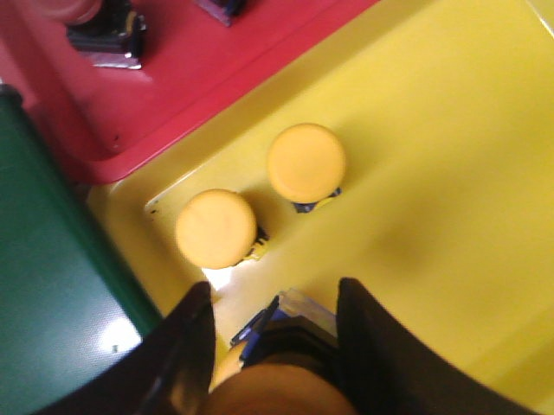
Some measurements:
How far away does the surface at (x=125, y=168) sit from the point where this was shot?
9.7 in.
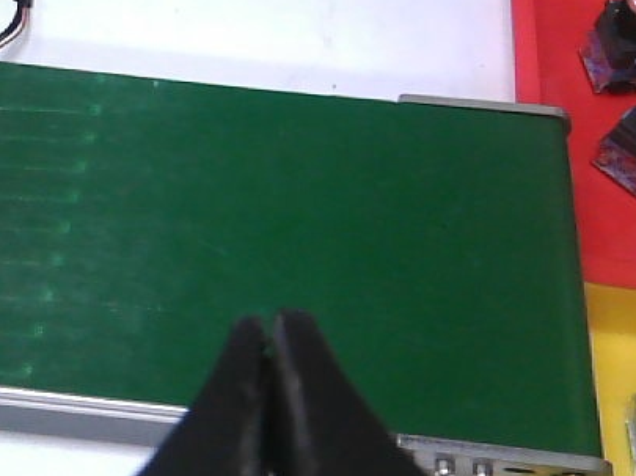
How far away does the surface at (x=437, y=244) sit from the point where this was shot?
12.8 in.
